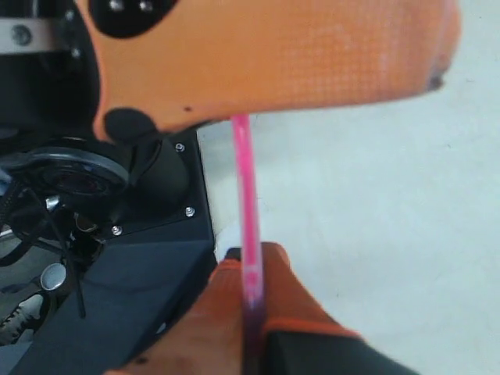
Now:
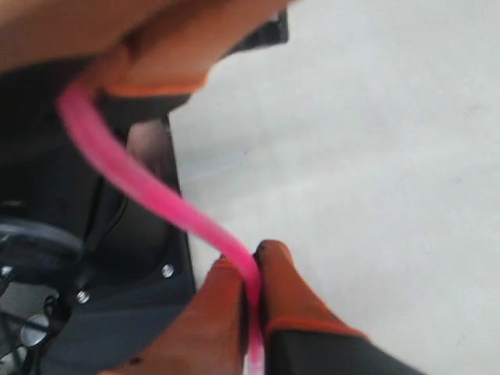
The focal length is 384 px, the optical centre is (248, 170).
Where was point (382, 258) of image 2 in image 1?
[386, 221]
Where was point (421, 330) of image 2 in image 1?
[416, 281]
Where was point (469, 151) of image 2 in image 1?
[471, 131]
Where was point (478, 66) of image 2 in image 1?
[486, 55]
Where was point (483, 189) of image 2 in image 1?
[480, 165]
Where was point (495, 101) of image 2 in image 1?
[499, 87]
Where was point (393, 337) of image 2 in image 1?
[391, 285]
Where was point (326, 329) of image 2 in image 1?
on the gripper
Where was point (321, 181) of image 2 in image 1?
[336, 153]
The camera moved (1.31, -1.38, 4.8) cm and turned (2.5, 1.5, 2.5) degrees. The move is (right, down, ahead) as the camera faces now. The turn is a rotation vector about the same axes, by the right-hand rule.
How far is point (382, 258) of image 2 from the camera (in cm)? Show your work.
In image 1: (386, 221)
Lens distortion: small
Without the rotation = (386, 221) rotated by (-2.5, -1.5, -2.5) degrees = (378, 232)
Disparity in y = 232 - 258 = -26 px
Pixels from centre = 232 - 170 = 62 px
Depth = (focal length * move down - pixels from centre * move ahead) / disparity = (384 * (-1.38) - 62 * 4.8) / (-26) = (-529.92 - 297.6) / (-26) = -827.52 / (-26) = 31.8 cm
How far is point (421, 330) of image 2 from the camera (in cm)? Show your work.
In image 1: (416, 281)
Lens distortion: small
Without the rotation = (416, 281) rotated by (-2.5, -1.5, -2.5) degrees = (411, 291)
Disparity in y = 291 - 330 = -39 px
Pixels from centre = 291 - 170 = 121 px
Depth = (focal length * move down - pixels from centre * move ahead) / disparity = (384 * (-1.38) - 121 * 4.8) / (-39) = (-529.92 - 580.8) / (-39) = -1110.72 / (-39) = 28.5 cm
